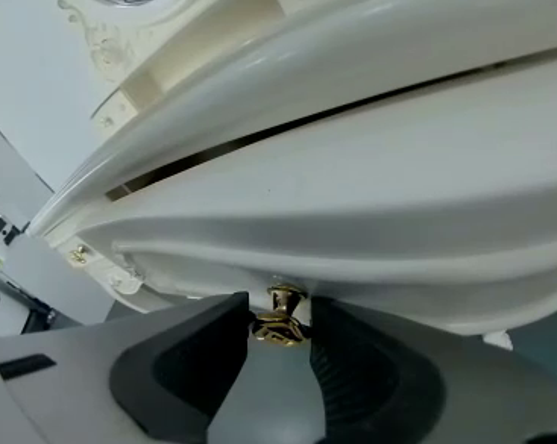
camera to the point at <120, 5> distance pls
12.5 inches
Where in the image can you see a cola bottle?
not in frame
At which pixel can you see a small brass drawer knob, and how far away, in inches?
<280, 311>, 4.1 inches
